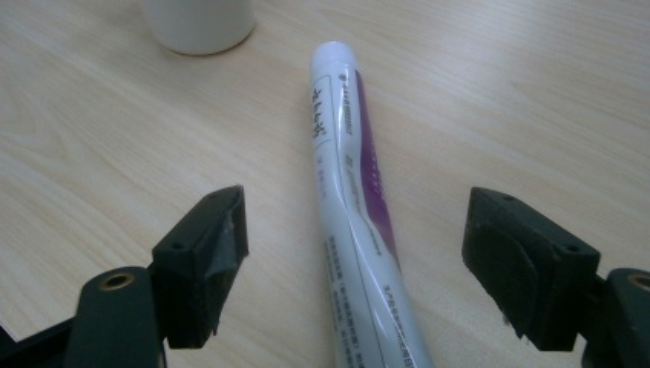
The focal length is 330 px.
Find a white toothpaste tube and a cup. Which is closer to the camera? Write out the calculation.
White toothpaste tube: pixel (377, 335), depth ≈ 9.8 cm
Cup: pixel (200, 26), depth ≈ 20.2 cm
Comparison: 9.8 < 20.2
Answer: white toothpaste tube
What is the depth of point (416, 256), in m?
0.145
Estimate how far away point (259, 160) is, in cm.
17.4
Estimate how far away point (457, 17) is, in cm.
24.8
